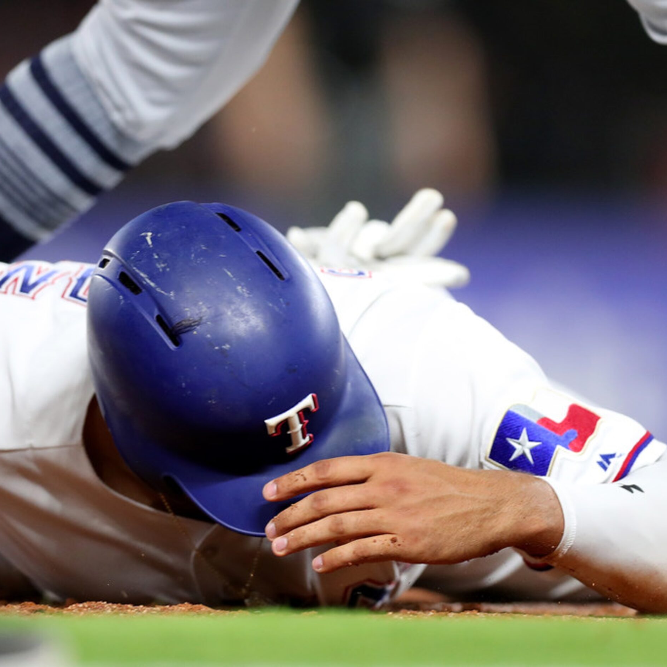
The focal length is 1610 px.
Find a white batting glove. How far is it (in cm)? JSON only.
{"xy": [387, 242], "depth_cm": 160.5}
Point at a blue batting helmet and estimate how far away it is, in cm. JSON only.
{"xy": [222, 361], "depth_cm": 102.8}
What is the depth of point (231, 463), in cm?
106.5
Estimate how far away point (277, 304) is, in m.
1.046
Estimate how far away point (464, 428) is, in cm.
110.6
